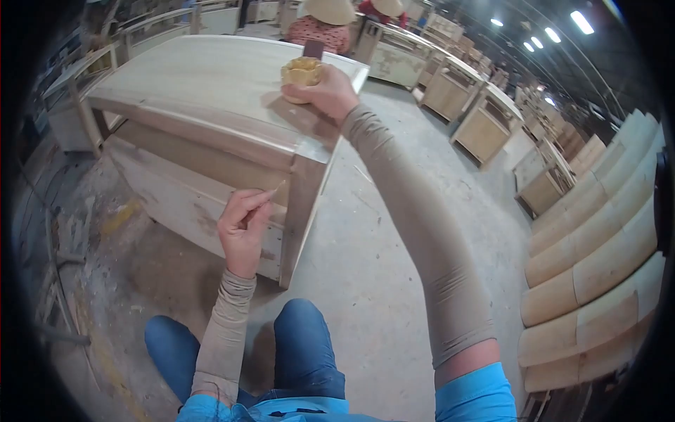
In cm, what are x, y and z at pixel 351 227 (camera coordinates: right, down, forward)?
(4.4, 12.7, 108.6)

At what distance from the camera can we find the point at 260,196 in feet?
0.811

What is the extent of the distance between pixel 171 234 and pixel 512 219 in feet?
8.490

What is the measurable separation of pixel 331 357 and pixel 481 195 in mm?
1805

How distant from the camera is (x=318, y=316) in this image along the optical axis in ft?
1.819

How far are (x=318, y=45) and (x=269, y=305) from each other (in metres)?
0.841

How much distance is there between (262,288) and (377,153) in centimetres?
69.7

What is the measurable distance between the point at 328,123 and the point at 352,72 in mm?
261

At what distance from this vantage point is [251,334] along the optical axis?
2.129ft

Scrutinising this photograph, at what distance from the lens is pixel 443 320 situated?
0.186 metres

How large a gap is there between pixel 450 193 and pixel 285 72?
1461 mm

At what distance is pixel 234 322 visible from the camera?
0.253 meters

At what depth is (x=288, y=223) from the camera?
1.200 ft

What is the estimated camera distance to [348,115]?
0.241m

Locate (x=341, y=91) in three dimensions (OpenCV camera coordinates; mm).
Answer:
(-1, -140, 246)

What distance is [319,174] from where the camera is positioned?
25.9 cm

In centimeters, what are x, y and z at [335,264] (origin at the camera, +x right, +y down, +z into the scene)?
(-3.0, 28.1, 95.0)

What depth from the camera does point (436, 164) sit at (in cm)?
159.1
